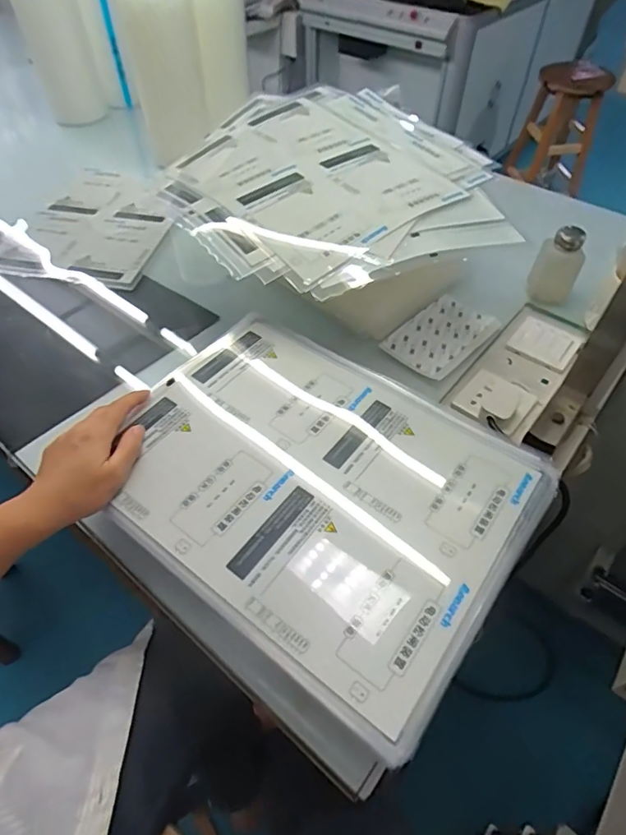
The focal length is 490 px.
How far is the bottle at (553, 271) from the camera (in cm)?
74.9
